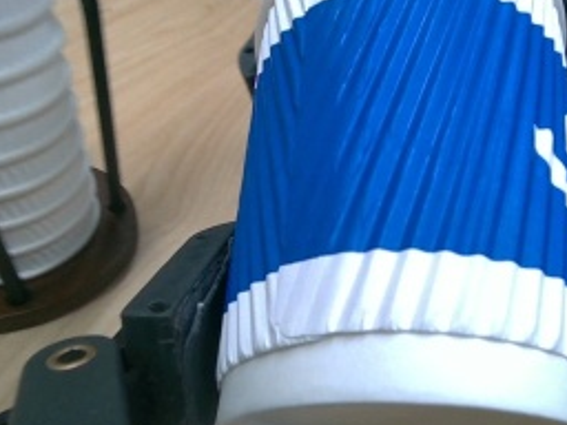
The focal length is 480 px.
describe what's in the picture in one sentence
A ribbed blue and white paper cup is up close against black gripper parts, with a stack of white ribbed cups in a dark-based holder to the left on a light wooden table.
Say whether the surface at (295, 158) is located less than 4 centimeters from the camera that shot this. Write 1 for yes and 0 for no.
0
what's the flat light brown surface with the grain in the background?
a wooden table
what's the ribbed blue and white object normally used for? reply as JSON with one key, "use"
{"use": "holding drinks"}
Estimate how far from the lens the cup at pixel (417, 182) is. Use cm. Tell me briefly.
Approximately 5.9 centimeters.
